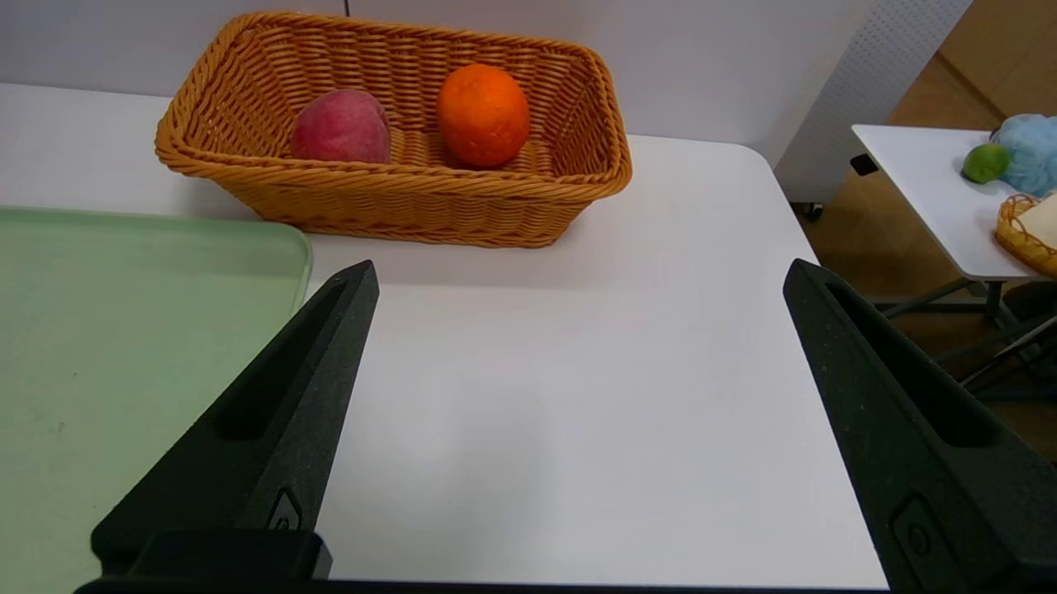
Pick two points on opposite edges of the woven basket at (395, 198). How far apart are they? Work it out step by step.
Actual size ≈ 29.6 cm
Edge pixels: (168, 106), (630, 158)
Apparent size = √((630 − 168)² + (158 − 106)²) = 465 px
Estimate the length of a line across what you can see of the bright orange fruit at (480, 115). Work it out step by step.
Actual size ≈ 7.0 cm
Edge pixels: (438, 115), (530, 115)
Apparent size = 530 − 438 = 92 px
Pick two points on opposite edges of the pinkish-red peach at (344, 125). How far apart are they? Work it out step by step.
Actual size ≈ 6.0 cm
Edge pixels: (295, 123), (388, 127)
Apparent size = √((388 − 295)² + (127 − 123)²) = 93 px
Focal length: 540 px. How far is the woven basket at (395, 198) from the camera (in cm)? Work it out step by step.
Depth = focal length × actual size ÷ apparent size = 540 × 29.6 ÷ 465 = 34.4 cm
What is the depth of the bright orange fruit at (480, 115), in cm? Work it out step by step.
Depth = focal length × actual size ÷ apparent size = 540 × 7.0 ÷ 92 = 41.1 cm
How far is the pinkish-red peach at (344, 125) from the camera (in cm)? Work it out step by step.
Depth = focal length × actual size ÷ apparent size = 540 × 6.0 ÷ 93 = 34.8 cm
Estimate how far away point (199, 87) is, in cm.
35.0
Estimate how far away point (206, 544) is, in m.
0.062
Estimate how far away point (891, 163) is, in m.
1.042
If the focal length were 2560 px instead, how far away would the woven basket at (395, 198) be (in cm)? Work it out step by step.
Depth = focal length × actual size ÷ apparent size = 2560 × 29.6 ÷ 465 = 163.0 cm
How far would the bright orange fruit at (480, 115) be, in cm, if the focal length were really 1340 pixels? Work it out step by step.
Depth = focal length × actual size ÷ apparent size = 1340 × 7.0 ÷ 92 = 102.0 cm
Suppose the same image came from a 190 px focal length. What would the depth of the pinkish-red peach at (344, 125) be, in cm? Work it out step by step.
Depth = focal length × actual size ÷ apparent size = 190 × 6.0 ÷ 93 = 12.3 cm
